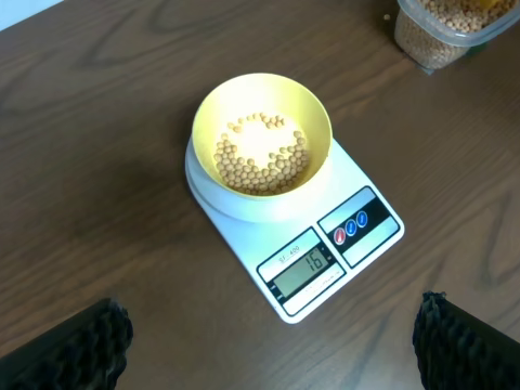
Lining the jaws up with the bowl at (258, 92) requires a translation of 15 mm left and 14 mm up.
The remaining forward travel before the fingers are even with the scale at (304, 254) is 203 mm.
The left/right displacement of the scale relative to the tool tip is 29 mm right.
